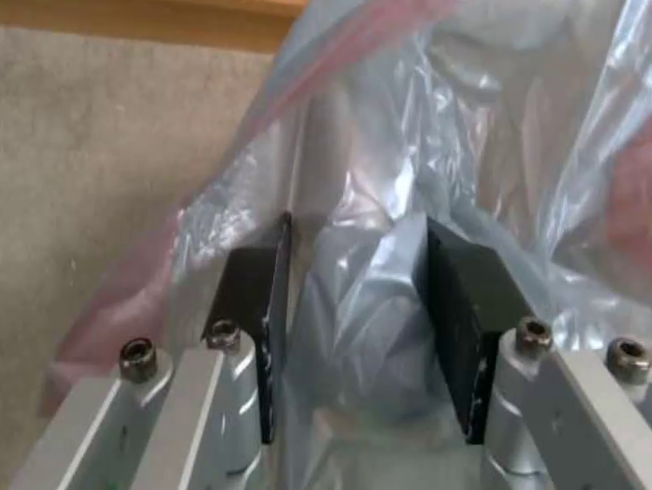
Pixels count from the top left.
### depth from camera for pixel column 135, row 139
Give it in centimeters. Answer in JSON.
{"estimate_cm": 39.1}

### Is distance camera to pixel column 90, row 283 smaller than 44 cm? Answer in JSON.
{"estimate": true}

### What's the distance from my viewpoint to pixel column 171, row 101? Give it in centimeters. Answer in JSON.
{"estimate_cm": 41.3}

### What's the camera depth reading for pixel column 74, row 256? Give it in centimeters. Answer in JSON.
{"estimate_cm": 34.8}

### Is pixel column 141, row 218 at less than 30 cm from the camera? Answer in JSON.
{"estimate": false}

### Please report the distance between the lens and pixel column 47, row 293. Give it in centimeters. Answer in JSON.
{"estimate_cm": 33.5}

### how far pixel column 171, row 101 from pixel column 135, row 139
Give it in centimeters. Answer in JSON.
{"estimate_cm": 4.6}

